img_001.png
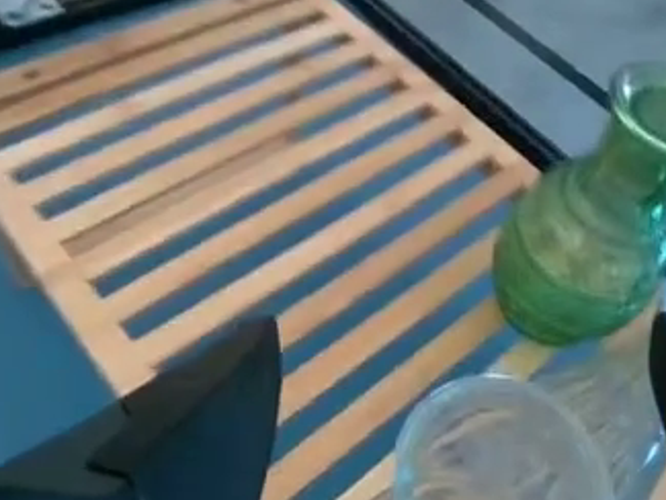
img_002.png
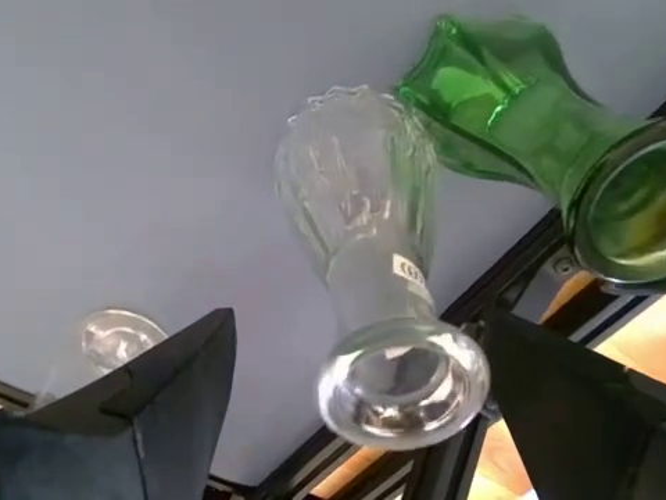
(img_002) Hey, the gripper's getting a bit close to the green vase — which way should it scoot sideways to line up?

right

